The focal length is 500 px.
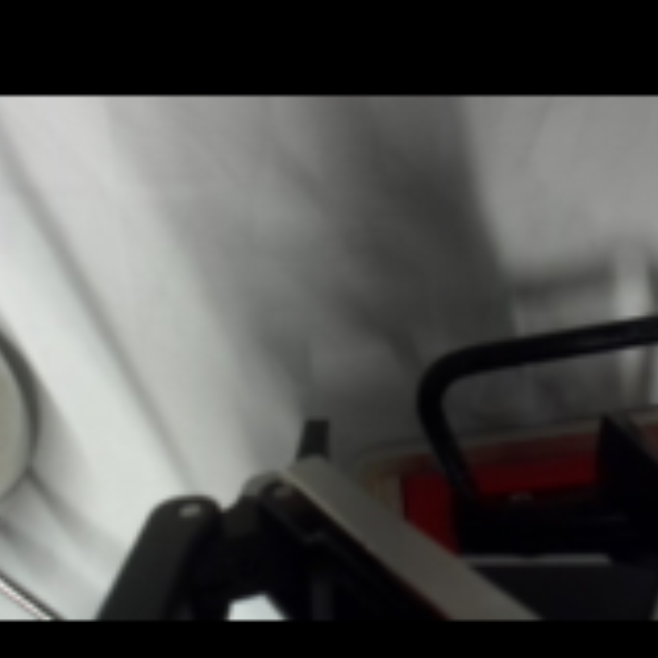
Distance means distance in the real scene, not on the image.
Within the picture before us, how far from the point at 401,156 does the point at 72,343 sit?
14.0cm

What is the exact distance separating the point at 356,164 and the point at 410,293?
0.159 ft

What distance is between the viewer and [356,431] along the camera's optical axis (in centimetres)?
20.3

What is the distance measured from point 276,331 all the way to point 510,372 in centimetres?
9.2

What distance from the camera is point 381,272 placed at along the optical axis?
184 mm

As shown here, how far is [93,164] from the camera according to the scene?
179 millimetres

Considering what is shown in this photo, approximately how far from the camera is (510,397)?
19.5cm

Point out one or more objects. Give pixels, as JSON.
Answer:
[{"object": "drawer", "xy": [585, 485]}]

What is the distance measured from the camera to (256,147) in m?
0.17

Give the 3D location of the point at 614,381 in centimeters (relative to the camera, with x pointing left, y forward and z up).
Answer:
(-11.3, 19.1, -2.1)

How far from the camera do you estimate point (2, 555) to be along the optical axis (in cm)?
22.9

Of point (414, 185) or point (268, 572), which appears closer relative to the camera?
point (268, 572)

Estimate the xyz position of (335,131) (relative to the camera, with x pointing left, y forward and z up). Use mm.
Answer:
(-2, 172, 65)

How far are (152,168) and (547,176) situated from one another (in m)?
0.13

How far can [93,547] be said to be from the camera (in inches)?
8.88

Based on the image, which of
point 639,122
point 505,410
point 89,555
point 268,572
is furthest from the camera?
point 89,555

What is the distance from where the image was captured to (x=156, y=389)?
0.20m
